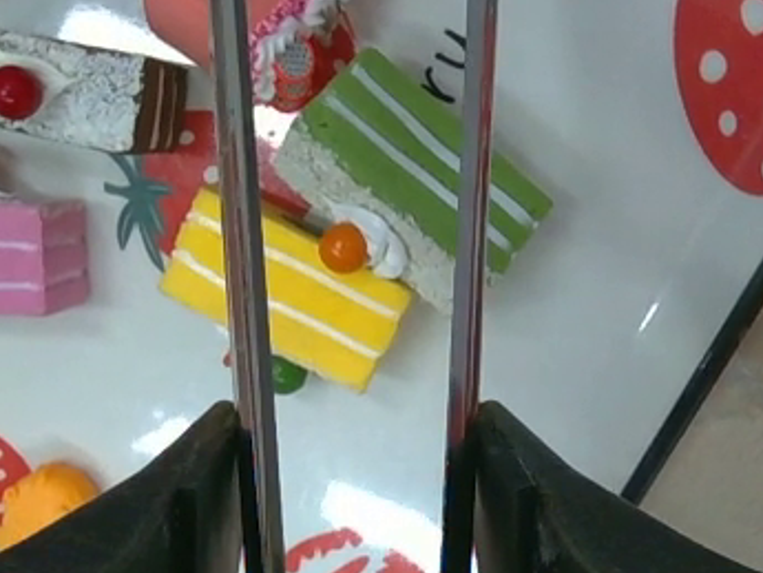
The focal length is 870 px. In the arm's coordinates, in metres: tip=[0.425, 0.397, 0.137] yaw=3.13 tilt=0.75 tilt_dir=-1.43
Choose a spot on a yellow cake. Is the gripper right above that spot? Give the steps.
Yellow cake: pixel (332, 319)
Spot straight below the gripper: (404, 333)
Offset right in the image ≈ -0.019 m
Offset up in the image ≈ 0.004 m
Image right, in the arm's axes = (cos(yaw), sin(yaw)) = (cos(3.13), sin(3.13)) = (-1.000, 0.012)
Image up, in the arm's axes = (-sin(yaw), cos(yaw)) = (-0.012, -1.000)
Move = offset right * image right + offset up * image up = -0.019 * (-1.000, 0.012) + 0.004 * (-0.012, -1.000) = (0.019, -0.004) m
Goal = tip + move = (0.425, 0.397) + (0.019, -0.004) = (0.444, 0.393) m
Length of the move = sqrt(0.019^2 + (-0.004)^2) = 0.019 m
Lined up (within 0.02 m)? 0.019 < 0.02, so yes
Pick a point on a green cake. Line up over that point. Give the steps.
Green cake: pixel (377, 147)
Spot straight below the gripper: (404, 333)
Offset right in the image ≈ -0.006 m
Offset up in the image ≈ 0.049 m
Image right, in the arm's axes = (cos(yaw), sin(yaw)) = (cos(3.13), sin(3.13)) = (-1.000, 0.012)
Image up, in the arm's axes = (-sin(yaw), cos(yaw)) = (-0.012, -1.000)
Move = offset right * image right + offset up * image up = -0.006 * (-1.000, 0.012) + 0.049 * (-0.012, -1.000) = (0.005, -0.049) m
Goal = tip + move = (0.425, 0.397) + (0.005, -0.049) = (0.430, 0.348) m
Length of the move = sqrt(0.005^2 + (-0.049)^2) = 0.049 m
Lined up to begin with (within 0.02 m)? 0.049 >= 0.02, so no
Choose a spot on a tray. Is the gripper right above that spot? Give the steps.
Tray: pixel (626, 304)
Spot straight below the gripper: (404, 333)
Offset right in the image ≈ 0.063 m
Offset up in the image ≈ 0.006 m
Image right, in the arm's axes = (cos(yaw), sin(yaw)) = (cos(3.13), sin(3.13)) = (-1.000, 0.012)
Image up, in the arm's axes = (-sin(yaw), cos(yaw)) = (-0.012, -1.000)
Move = offset right * image right + offset up * image up = 0.063 * (-1.000, 0.012) + 0.006 * (-0.012, -1.000) = (-0.063, -0.005) m
Goal = tip + move = (0.425, 0.397) + (-0.063, -0.005) = (0.362, 0.392) m
Length of the move = sqrt((-0.063)^2 + (-0.005)^2) = 0.063 m
Lined up (within 0.02 m)? 0.063 >= 0.02, so no
